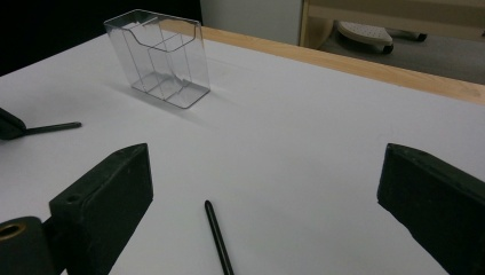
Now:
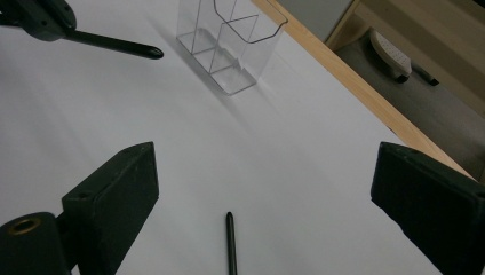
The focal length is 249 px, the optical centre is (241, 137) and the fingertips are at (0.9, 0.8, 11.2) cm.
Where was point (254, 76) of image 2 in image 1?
[205, 85]
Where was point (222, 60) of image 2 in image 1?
[175, 86]
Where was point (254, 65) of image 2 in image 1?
[200, 77]
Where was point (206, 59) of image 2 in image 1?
[157, 89]
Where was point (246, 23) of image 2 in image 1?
[172, 41]
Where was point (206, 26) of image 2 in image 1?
[151, 68]
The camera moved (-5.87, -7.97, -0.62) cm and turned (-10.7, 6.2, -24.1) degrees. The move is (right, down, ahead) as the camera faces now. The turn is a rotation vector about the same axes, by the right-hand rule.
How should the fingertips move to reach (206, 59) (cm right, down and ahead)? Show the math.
Match in image 1: (157, 89)
Lens distortion: small
Without the rotation = (157, 89) rotated by (10.7, -6.2, 24.1) degrees = (160, -4)
Parallax in y = -4 - 59 = -63 px
Pixels from centre = -4 - 137 = -141 px
Depth = (focal length * move down - pixels from centre * move ahead) / parallax = (249 * (-7.97) - (-141) * (-0.62)) / (-63) = (-1984.53 - 87.42) / (-63) = -2071.95 / (-63) = 32.9 cm
Right of the camera = (x - centre x) * depth / focal length = (206 - 241) * 32.9 / 249 = -4.6 cm
Down from the camera = (y - centre y) * depth / focal length = (59 - 137) * 32.9 / 249 = -10.3 cm
Offset = (right, down, depth) - fingertips = (-4.6, -10.3, 32.9) - (0.9, 0.8, 11.2) = (-5.5, -11.1, 21.7) cm
Between the fingers? no
